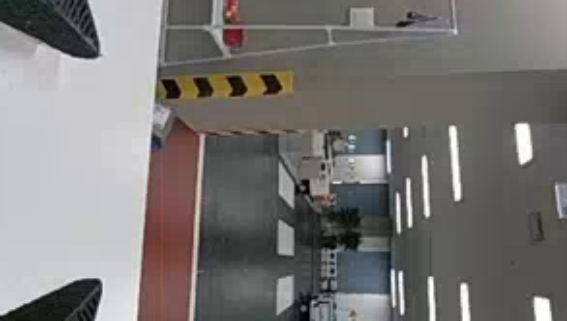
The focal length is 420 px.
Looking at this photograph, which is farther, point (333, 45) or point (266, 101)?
point (266, 101)

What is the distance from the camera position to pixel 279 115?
2.636m

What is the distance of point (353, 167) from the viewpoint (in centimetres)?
1337.9

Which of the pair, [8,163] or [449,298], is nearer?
[8,163]

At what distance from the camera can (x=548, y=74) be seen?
6.781 feet

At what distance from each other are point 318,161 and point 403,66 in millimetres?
6975

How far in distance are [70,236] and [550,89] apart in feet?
8.146

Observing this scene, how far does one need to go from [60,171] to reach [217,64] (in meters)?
1.981

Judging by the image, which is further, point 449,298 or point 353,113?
point 449,298

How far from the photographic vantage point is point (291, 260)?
26.332 ft

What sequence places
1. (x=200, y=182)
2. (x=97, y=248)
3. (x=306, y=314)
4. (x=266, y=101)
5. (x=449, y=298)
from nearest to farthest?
(x=97, y=248), (x=266, y=101), (x=200, y=182), (x=449, y=298), (x=306, y=314)

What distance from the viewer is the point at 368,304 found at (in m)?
13.126

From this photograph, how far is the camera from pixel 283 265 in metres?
7.148

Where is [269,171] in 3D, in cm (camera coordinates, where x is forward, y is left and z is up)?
(615.0, 20.4, -15.7)

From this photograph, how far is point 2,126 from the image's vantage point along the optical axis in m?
0.329

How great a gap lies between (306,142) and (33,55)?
7.302m

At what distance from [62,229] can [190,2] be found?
7.419 ft

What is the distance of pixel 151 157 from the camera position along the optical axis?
2470 mm

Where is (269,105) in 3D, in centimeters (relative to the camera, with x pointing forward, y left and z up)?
(249.1, 8.3, 32.5)

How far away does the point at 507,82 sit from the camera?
2.169 metres

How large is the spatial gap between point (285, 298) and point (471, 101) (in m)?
5.634

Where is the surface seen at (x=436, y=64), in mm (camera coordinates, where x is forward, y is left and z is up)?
(2113, -756, 475)

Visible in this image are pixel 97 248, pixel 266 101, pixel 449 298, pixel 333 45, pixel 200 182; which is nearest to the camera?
pixel 97 248
